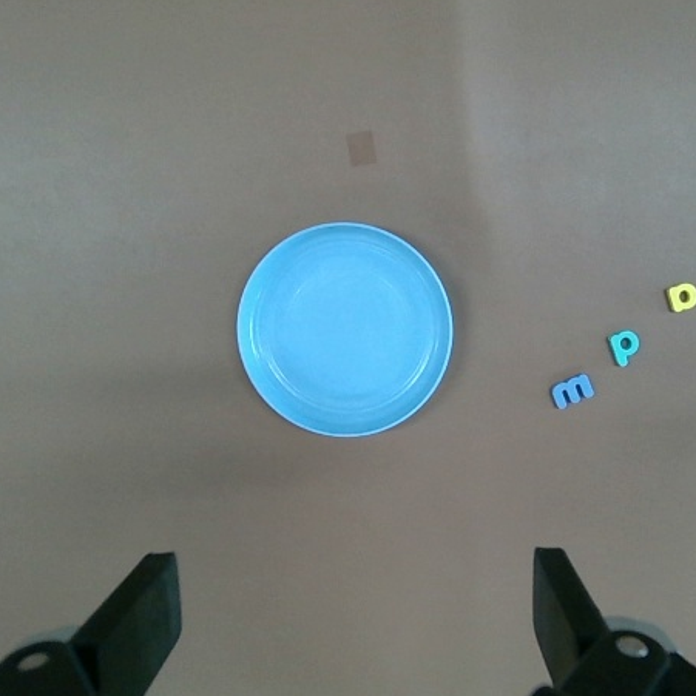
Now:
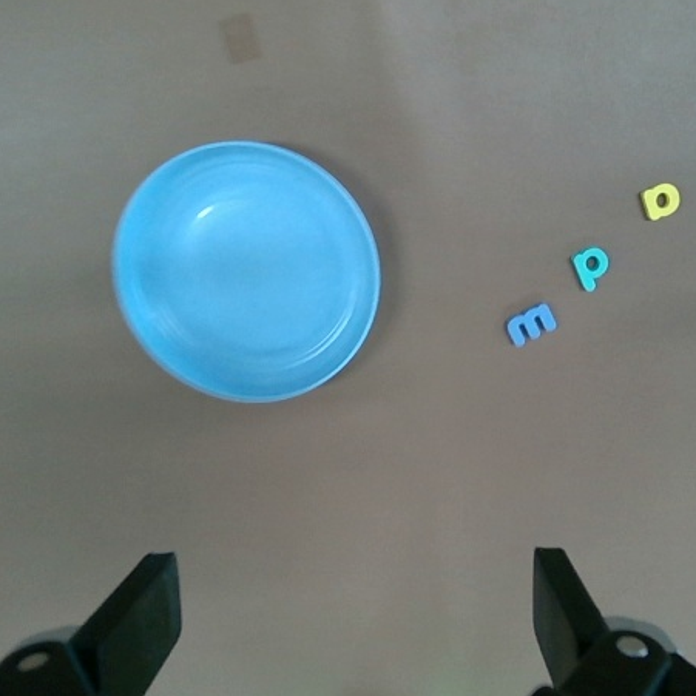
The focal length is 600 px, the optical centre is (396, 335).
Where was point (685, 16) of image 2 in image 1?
out of view
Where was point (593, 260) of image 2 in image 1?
[626, 340]
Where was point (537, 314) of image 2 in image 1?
[578, 382]
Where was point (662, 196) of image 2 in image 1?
[684, 293]
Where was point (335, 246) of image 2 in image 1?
[417, 312]
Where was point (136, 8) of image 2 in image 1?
[286, 121]
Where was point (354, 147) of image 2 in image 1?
[439, 236]
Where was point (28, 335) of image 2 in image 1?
[152, 365]
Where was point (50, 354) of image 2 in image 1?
[166, 382]
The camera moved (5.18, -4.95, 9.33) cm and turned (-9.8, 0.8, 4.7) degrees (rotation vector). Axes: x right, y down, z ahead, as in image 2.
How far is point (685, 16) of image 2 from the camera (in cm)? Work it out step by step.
Match in image 1: out of view, so can't triangulate
Estimated depth ≈ 41.2 cm
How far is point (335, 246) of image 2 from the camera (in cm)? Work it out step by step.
Match in image 1: (417, 312)
Lens distortion: small
Corrected for the turn = (417, 312) rotated by (9.8, -0.8, -4.7) degrees = (403, 206)
Shift in x = 403 - 335 = 68 px
Pixels from centre = 403 - 396 = 7 px
Depth = (focal length * move right - pixels from centre * move ahead) / shift = (600 * 5.18 - 7 * 9.33) / 68 = (3108 - 65.31) / 68 = 3042.69 / 68 = 44.7 cm
